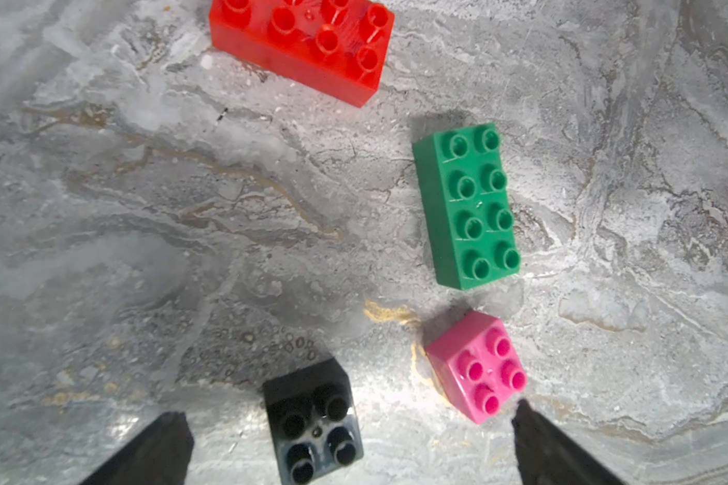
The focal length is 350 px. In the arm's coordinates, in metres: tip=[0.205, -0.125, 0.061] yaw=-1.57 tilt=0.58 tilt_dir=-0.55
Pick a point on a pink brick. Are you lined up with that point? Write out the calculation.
Pink brick: at (472, 357)
Where the gripper would land: (324, 388)
Offset right in the image ≈ 0.063 m
Offset up in the image ≈ 0.004 m
Image right, in the arm's axes = (cos(yaw), sin(yaw)) = (cos(-1.57), sin(-1.57)) = (0.001, -1.000)
Image up, in the arm's axes = (-sin(yaw), cos(yaw)) = (1.000, 0.001)
Move = offset right · image right + offset up · image up = 0.063 · (0.001, -1.000) + 0.004 · (1.000, 0.001) = (0.004, -0.063) m
Goal = tip + move = (0.205, -0.125) + (0.004, -0.063) = (0.209, -0.188) m
Distance to move = √(0.004² + (-0.063)²) = 0.063 m
Lined up (within 0.02 m)? 0.063 ≥ 0.02, so no
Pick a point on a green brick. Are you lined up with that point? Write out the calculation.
Green brick: at (458, 156)
Where the gripper would land: (324, 388)
Offset right in the image ≈ 0.056 m
Offset up in the image ≈ 0.081 m
Image right, in the arm's axes = (cos(yaw), sin(yaw)) = (cos(-1.57), sin(-1.57)) = (0.001, -1.000)
Image up, in the arm's axes = (-sin(yaw), cos(yaw)) = (1.000, 0.001)
Move = offset right · image right + offset up · image up = 0.056 · (0.001, -1.000) + 0.081 · (1.000, 0.001) = (0.081, -0.056) m
Goal = tip + move = (0.205, -0.125) + (0.081, -0.056) = (0.286, -0.181) m
Distance to move = √(0.081² + (-0.056)²) = 0.098 m
Lined up (within 0.02 m)? 0.098 ≥ 0.02, so no
